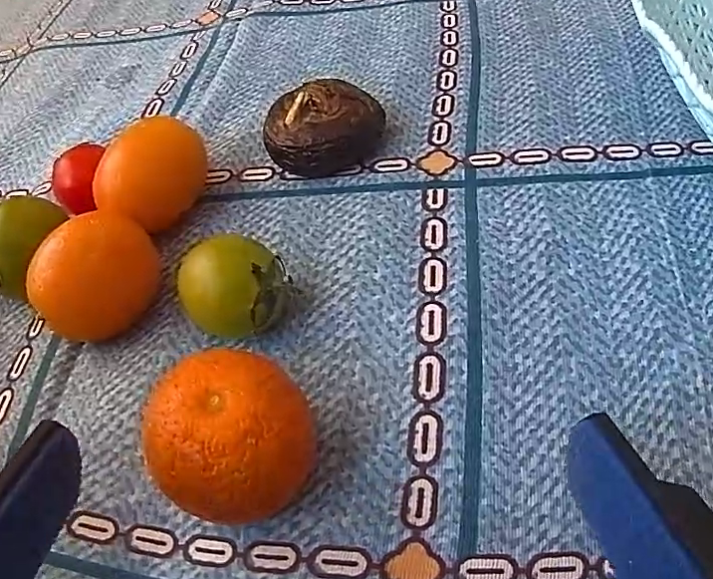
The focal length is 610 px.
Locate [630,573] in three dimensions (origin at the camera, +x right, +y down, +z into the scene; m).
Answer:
(0.043, 0.044, 0.081)

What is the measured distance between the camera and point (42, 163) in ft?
0.791

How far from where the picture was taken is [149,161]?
184mm

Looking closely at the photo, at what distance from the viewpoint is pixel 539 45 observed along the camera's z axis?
0.776ft

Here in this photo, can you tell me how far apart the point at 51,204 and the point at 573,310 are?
16.5 cm

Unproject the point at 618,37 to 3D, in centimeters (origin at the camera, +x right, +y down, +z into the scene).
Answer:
(11.2, -10.4, 22.7)

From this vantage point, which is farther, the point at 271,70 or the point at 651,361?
the point at 271,70

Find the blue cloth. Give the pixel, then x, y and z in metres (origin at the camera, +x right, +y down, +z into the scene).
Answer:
[579, 290], at (0.061, 0.001, 0.161)

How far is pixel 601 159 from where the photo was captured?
0.188 m

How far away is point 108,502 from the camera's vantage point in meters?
0.142

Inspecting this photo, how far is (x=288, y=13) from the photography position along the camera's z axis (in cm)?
28.5

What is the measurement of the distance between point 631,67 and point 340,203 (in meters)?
0.131

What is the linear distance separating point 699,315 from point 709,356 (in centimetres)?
1.4

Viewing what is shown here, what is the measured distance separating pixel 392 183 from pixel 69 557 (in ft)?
0.485

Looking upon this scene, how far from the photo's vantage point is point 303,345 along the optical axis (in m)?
0.166

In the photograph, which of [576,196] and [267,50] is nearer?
[576,196]

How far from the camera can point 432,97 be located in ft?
0.736

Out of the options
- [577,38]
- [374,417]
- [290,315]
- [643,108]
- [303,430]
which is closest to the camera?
[303,430]
